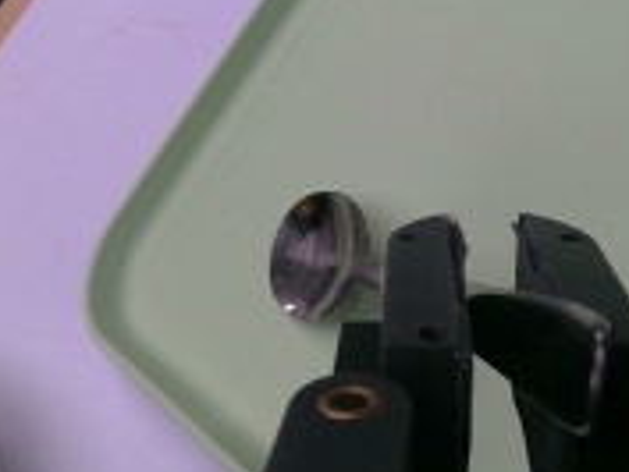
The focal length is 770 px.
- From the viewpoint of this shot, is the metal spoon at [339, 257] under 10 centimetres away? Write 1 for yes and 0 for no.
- 0
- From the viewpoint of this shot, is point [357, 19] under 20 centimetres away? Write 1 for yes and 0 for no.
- 0
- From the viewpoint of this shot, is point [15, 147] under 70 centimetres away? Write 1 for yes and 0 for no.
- 1
